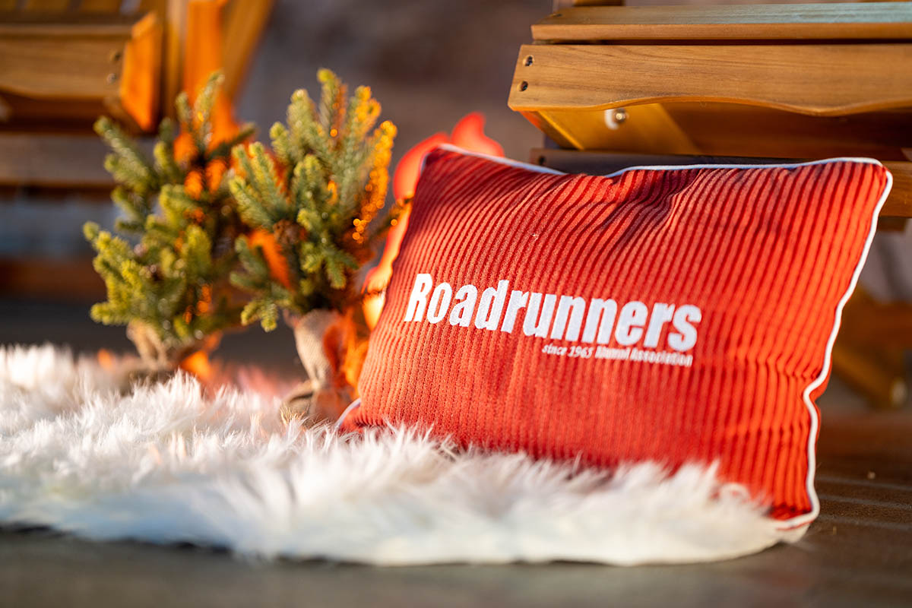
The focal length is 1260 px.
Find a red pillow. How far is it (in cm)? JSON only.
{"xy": [625, 315], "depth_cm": 123.1}
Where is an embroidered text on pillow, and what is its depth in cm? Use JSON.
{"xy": [558, 319], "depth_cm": 125.7}
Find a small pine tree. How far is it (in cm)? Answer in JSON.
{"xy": [169, 234], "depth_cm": 167.9}
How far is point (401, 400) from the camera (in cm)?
132.2
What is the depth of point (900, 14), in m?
1.34
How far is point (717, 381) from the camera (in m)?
1.20
